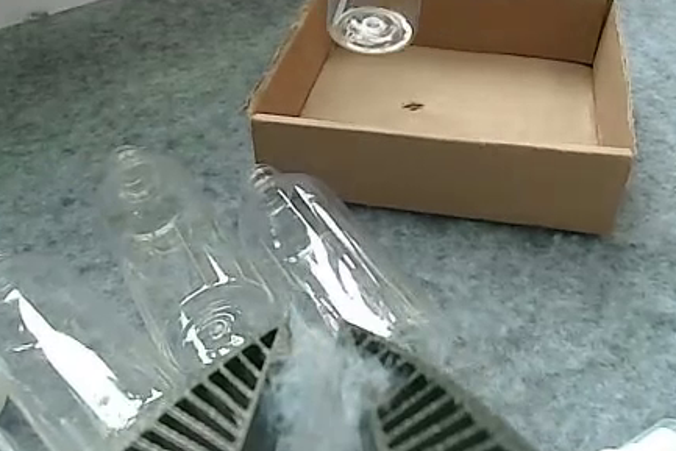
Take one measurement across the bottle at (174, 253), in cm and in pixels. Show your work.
True span ~ 4.6 cm
Opposite edges: (128, 286), (217, 225)
Span in the image = sqrt((217 - 128)**2 + (286 - 225)**2) = 108 px
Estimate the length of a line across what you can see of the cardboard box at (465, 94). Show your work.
True span ~ 15.8 cm
Opposite edges: (269, 70), (631, 115)
Span in the image = sqrt((631 - 269)**2 + (115 - 70)**2) = 365 px
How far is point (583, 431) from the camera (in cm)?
22.6
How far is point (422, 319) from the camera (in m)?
0.261
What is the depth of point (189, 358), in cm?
25.1
